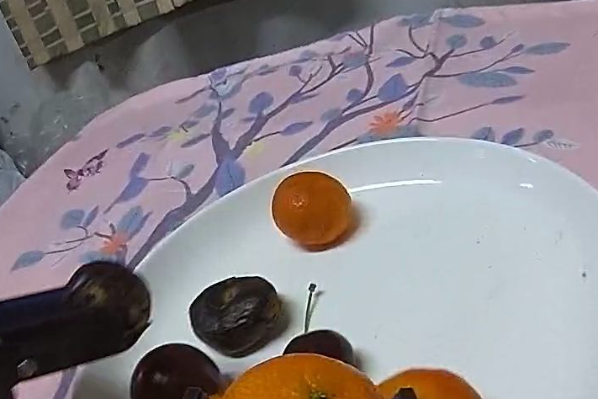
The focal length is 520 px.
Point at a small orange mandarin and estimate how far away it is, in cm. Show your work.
Location: (310, 208)
Endpoints: (283, 179), (344, 240)
Size in the image = √((344 − 283)² + (240 − 179)²) = 86 px
Real size ≈ 4.8 cm
Depth = focal length × real size / size in the image = 520 × 4.8 / 86 = 29.0 cm
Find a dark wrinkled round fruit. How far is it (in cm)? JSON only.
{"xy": [233, 315], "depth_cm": 23.4}
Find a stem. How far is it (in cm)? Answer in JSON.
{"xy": [310, 310], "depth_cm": 25.7}
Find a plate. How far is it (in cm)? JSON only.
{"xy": [550, 288], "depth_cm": 20.9}
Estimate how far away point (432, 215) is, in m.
0.273
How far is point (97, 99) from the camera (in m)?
1.263
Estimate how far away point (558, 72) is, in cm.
35.7
